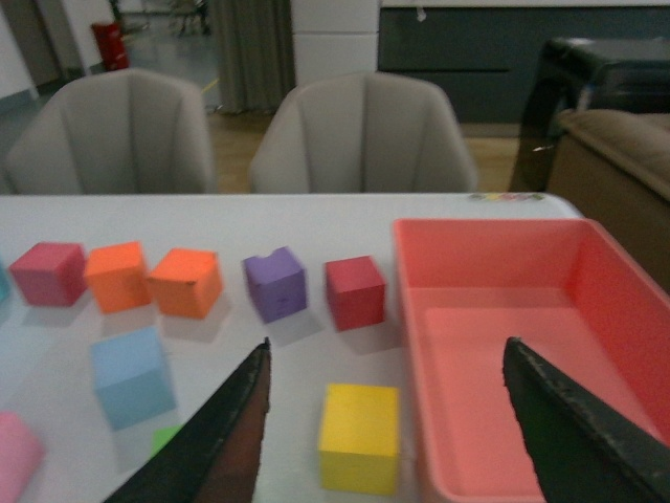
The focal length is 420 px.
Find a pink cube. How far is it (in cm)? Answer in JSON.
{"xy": [47, 272], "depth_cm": 50.3}
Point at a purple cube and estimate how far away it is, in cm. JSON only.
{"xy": [275, 277], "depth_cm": 48.1}
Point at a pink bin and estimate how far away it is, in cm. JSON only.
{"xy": [555, 283], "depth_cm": 54.3}
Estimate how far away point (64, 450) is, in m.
0.377
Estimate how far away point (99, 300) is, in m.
0.508
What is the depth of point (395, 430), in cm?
31.7
